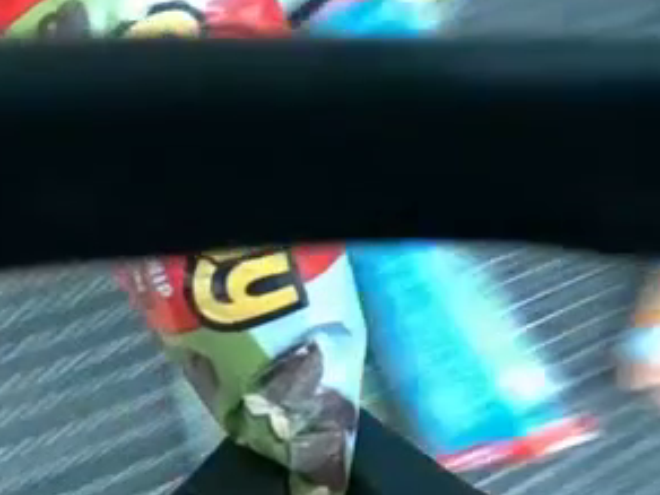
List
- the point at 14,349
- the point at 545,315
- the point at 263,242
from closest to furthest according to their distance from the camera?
the point at 263,242 < the point at 14,349 < the point at 545,315

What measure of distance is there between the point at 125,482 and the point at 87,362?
0.097 feet

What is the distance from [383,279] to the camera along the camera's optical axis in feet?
0.61

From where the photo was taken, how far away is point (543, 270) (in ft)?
0.75

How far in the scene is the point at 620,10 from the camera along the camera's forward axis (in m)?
0.25

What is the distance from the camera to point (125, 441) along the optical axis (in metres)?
0.17

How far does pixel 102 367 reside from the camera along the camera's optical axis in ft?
0.54

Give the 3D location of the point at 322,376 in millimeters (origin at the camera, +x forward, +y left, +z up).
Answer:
(81, 1, -14)

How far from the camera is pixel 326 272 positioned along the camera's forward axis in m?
0.08

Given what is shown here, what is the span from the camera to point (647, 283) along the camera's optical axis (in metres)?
0.24

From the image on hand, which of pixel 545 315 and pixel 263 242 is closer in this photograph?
pixel 263 242

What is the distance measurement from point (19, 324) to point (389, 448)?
0.10 meters

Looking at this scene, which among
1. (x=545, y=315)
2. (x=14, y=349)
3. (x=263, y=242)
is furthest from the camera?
(x=545, y=315)

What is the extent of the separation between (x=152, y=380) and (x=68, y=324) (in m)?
0.02

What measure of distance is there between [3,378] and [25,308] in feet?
0.05

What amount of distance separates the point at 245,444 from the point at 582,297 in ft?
0.57

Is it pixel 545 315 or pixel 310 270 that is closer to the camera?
pixel 310 270

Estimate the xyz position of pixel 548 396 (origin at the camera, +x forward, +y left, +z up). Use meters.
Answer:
(0.192, -0.055, -0.038)

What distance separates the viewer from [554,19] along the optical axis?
0.24 m

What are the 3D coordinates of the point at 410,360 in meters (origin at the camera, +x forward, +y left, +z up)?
(0.189, -0.020, -0.029)

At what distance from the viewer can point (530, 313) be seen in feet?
0.73

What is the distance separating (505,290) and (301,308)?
0.491 ft
